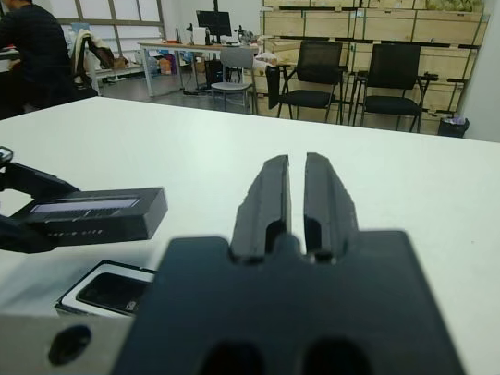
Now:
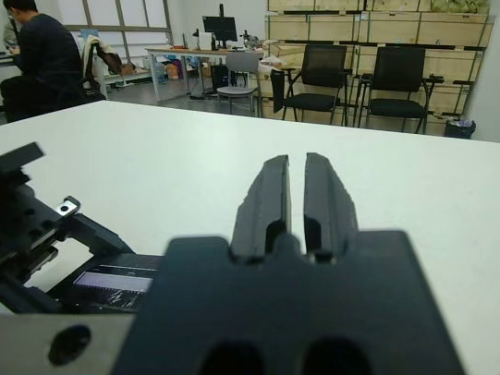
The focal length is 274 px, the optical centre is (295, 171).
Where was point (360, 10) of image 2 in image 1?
[356, 7]
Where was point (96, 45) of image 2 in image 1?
[88, 39]
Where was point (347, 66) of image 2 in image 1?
[343, 63]
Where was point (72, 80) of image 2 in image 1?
[63, 76]
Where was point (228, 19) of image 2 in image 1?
[223, 14]
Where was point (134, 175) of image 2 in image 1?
[128, 174]
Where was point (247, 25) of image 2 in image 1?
[241, 20]
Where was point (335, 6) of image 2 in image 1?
[331, 3]
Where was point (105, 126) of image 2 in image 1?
[98, 122]
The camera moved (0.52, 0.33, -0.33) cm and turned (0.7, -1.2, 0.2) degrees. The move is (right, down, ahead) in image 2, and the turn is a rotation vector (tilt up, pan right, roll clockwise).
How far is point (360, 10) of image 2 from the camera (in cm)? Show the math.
Match in image 1: (356, 7)
Lens distortion: small
Corrected for the turn = (356, 7) rotated by (-0.7, 1.2, -0.2) degrees = (361, 11)
Disparity in x = 361 - 360 = 1 px, too small to triangulate
Depth by eye: about 281.9 cm
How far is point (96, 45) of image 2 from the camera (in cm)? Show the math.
Match in image 1: (88, 39)
Lens distortion: small
Corrected for the turn = (88, 39) rotated by (-0.7, 1.2, -0.2) degrees = (98, 46)
Disparity in x = 98 - 96 = 2 px, too small to triangulate
Depth by eye: about 236.0 cm
